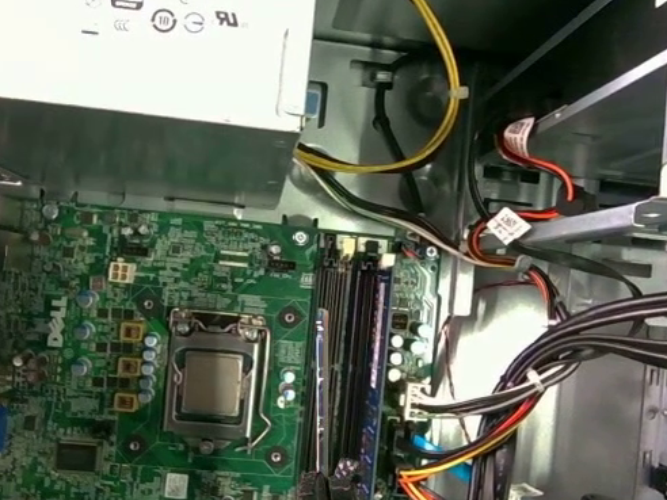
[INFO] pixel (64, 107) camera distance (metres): 0.146
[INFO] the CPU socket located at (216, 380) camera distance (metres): 0.274
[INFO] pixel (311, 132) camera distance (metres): 0.309
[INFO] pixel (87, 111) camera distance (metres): 0.148
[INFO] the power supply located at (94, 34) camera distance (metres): 0.145
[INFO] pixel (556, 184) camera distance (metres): 0.323
